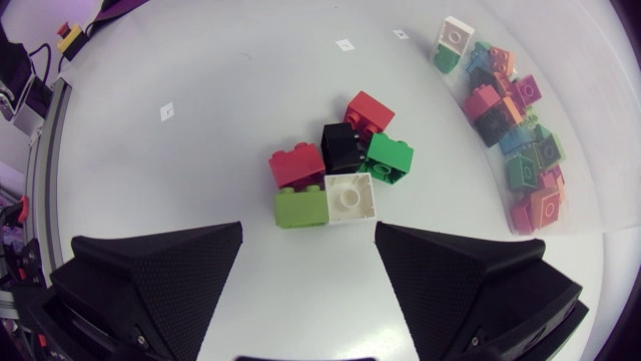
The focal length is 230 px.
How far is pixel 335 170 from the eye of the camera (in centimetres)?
14.5

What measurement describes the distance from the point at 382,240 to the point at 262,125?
0.133 metres

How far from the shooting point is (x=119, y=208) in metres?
0.156

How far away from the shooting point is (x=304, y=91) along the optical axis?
0.649 ft

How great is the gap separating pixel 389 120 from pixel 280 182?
8.7 centimetres

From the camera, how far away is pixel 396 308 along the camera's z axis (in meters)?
0.141

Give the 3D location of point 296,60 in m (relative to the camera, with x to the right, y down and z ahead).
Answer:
(-0.015, -0.109, 0.211)

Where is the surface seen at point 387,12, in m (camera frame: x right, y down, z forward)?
(0.106, -0.220, 0.252)

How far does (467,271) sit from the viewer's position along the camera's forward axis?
4.4cm

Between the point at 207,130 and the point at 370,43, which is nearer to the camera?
the point at 207,130

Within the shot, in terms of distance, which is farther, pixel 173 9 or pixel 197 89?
pixel 173 9

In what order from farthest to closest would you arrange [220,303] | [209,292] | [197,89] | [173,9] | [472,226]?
[173,9] → [197,89] → [472,226] → [220,303] → [209,292]

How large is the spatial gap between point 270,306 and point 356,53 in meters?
0.246

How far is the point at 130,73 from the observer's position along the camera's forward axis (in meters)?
0.209

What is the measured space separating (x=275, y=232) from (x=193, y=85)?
0.166 metres

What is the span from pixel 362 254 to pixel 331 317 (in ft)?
0.173

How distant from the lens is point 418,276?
0.217 ft

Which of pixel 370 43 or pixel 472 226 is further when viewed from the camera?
pixel 370 43

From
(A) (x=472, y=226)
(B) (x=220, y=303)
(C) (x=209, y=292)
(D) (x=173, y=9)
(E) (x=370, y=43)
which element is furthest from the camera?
(D) (x=173, y=9)

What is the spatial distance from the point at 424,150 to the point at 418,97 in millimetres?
59

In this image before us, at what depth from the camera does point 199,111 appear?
0.189 metres

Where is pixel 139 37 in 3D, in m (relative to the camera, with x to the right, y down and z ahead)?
(-0.270, -0.207, 0.236)

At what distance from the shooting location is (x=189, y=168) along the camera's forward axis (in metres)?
0.171
